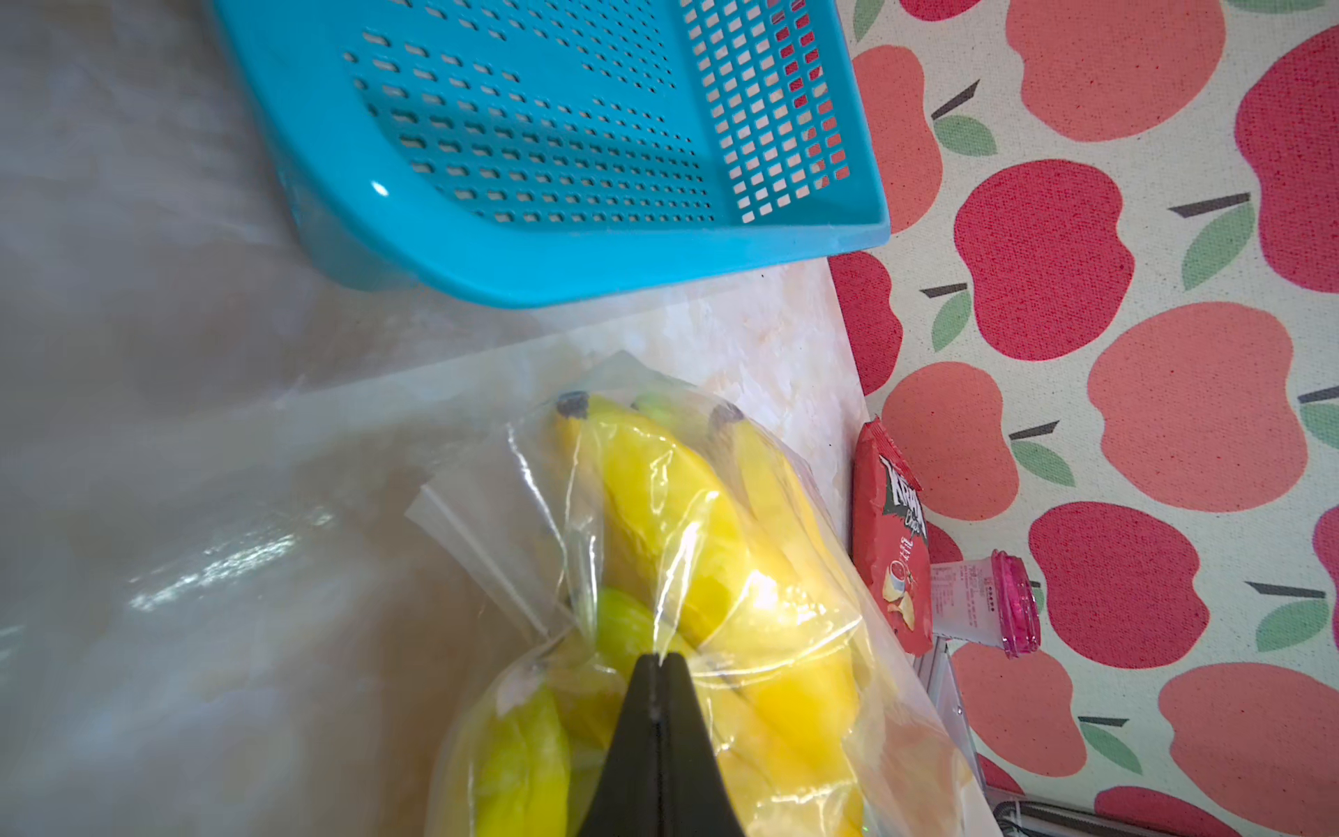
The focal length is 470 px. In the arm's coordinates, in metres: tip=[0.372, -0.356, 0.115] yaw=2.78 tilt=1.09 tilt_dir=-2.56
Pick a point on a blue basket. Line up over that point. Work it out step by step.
Blue basket: pixel (518, 152)
Where the gripper would land: (623, 668)
Offset right in the picture ≈ 0.003 m
Offset up in the picture ≈ 0.193 m
Picture right, in the arm's axes = (cos(yaw), sin(yaw)) = (cos(2.78), sin(2.78)) = (-0.935, 0.354)
Picture up, in the arm's axes = (-sin(yaw), cos(yaw)) = (-0.354, -0.935)
Move = offset right × picture right + offset up × picture up = 0.003 × (-0.935, 0.354) + 0.193 × (-0.354, -0.935) = (-0.071, -0.179) m
Goal = tip + move = (0.372, -0.356) + (-0.071, -0.179) = (0.301, -0.535) m
Length of the move = √((-0.071)² + (-0.179)²) = 0.193 m
Lined up before the move (within 0.02 m)? 0.193 ≥ 0.02, so no
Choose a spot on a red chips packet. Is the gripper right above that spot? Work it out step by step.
Red chips packet: pixel (890, 550)
Where the gripper would land: (623, 668)
Offset right in the picture ≈ 0.407 m
Offset up in the picture ≈ 0.041 m
Picture right, in the arm's axes = (cos(yaw), sin(yaw)) = (cos(2.78), sin(2.78)) = (-0.935, 0.354)
Picture up, in the arm's axes = (-sin(yaw), cos(yaw)) = (-0.354, -0.935)
Move = offset right × picture right + offset up × picture up = 0.407 × (-0.935, 0.354) + 0.041 × (-0.354, -0.935) = (-0.395, 0.106) m
Goal = tip + move = (0.372, -0.356) + (-0.395, 0.106) = (-0.023, -0.250) m
Length of the move = √((-0.395)² + 0.106²) = 0.409 m
Lined up (within 0.02 m)? 0.409 ≥ 0.02, so no
